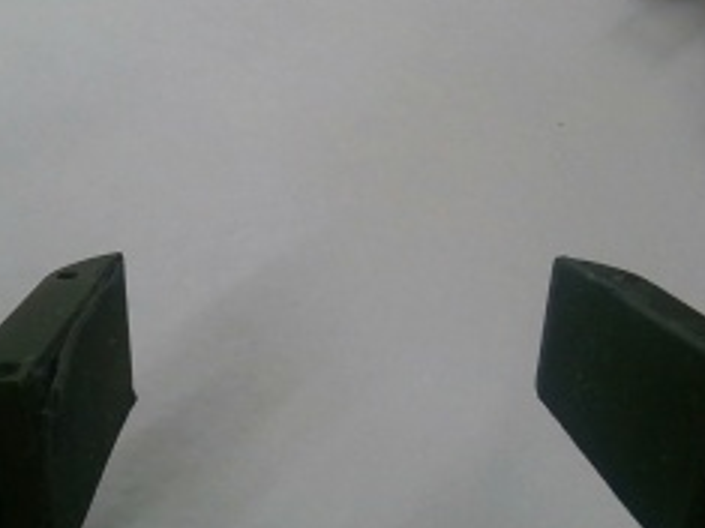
Say how far the point at <574, 523> is from the point at <229, 478>.
A: 11.5 inches
B: 3.5 inches
C: 6.3 inches
=> B
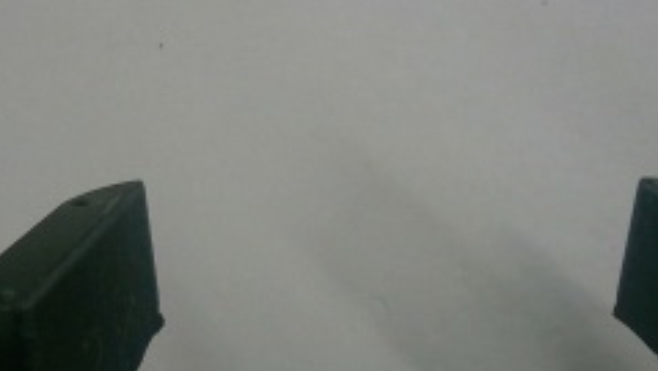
Say how far the point at <568, 284> is from the point at <502, 111>.
A: 3.4 inches
B: 1.8 inches
=> B
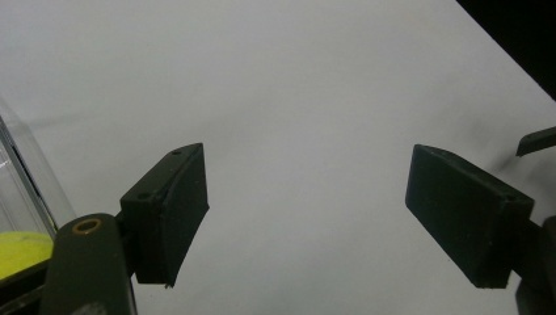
Say how far the point at <453, 225> is from the point at <266, 198>.
A: 3.1 inches
B: 11.3 inches
C: 6.0 inches
=> C
